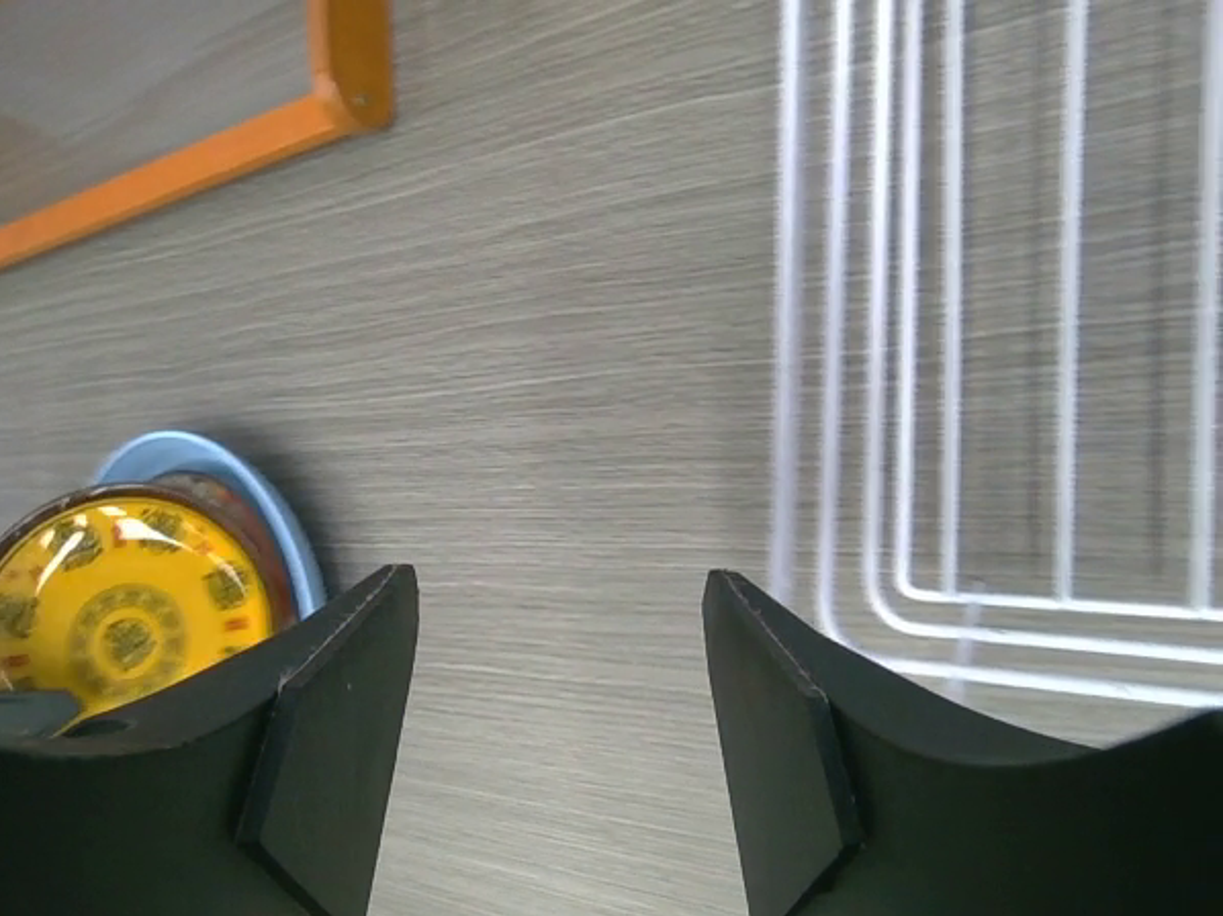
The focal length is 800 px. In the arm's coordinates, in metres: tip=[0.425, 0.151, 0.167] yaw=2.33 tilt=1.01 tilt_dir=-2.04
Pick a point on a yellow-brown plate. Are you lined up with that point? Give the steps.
Yellow-brown plate: at (109, 614)
Spot straight below the gripper: (764, 561)
Gap right in the image ~ -0.290 m
Gap up in the image ~ -0.031 m
Image right, in the arm's axes = (cos(yaw), sin(yaw)) = (cos(2.33), sin(2.33)) = (-0.688, 0.725)
Image up, in the arm's axes = (-sin(yaw), cos(yaw)) = (-0.725, -0.688)
Move = gap right * image right + gap up * image up = -0.290 * (-0.688, 0.725) + (-0.031) * (-0.725, -0.688) = (0.222, -0.189) m
Target = tip + move = (0.425, 0.151) + (0.222, -0.189) = (0.647, -0.038) m
Length of the move = sqrt(0.222**2 + (-0.189)**2) = 0.292 m
Lined up (within 0.02 m)? 0.292 >= 0.02, so no
